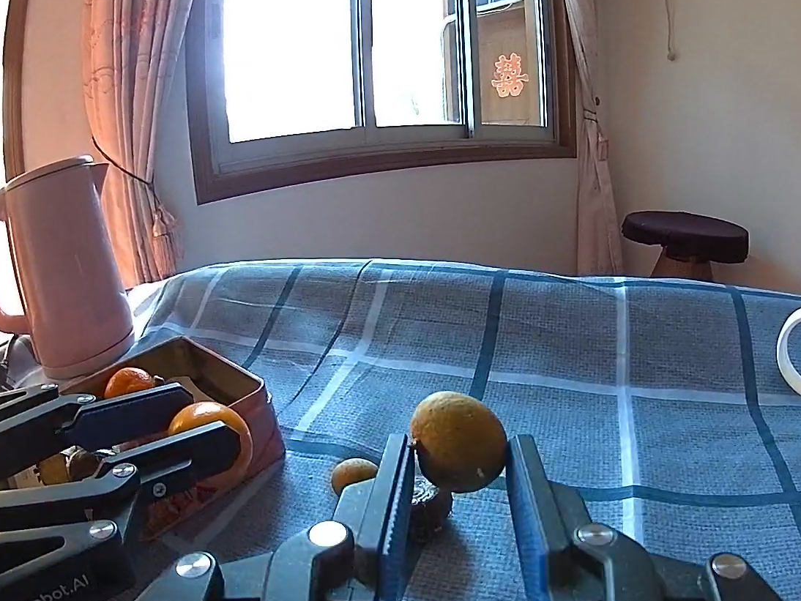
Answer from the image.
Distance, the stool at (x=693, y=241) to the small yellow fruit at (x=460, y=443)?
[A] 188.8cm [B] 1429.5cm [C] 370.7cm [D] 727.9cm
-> A
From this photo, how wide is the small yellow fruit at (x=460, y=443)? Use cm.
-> 2.3cm
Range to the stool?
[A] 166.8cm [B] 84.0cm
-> A
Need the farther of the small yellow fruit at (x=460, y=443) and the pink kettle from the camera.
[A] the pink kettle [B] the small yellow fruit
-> A
